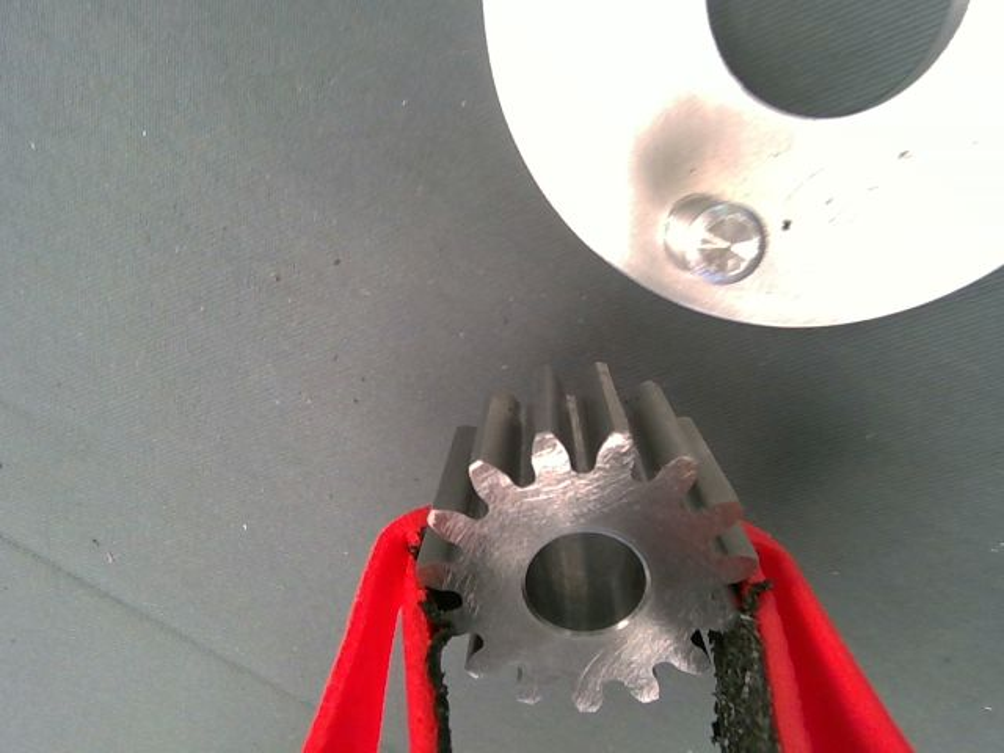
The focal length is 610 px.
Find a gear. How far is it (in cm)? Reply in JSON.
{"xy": [590, 548], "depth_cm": 8.2}
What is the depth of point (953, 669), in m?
0.16
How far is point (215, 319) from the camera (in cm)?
15.0
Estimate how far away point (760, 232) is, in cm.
12.9
